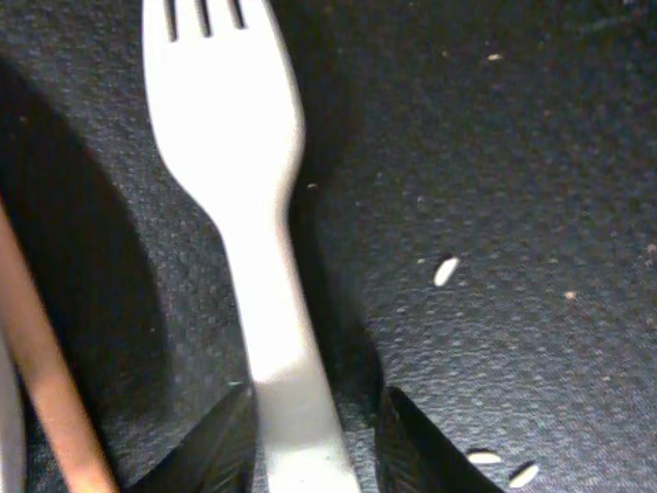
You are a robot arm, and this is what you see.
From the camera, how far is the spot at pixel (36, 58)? around 8.8 centimeters
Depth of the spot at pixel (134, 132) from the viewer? around 9.1 centimeters
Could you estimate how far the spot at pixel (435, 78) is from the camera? around 9.5 centimeters
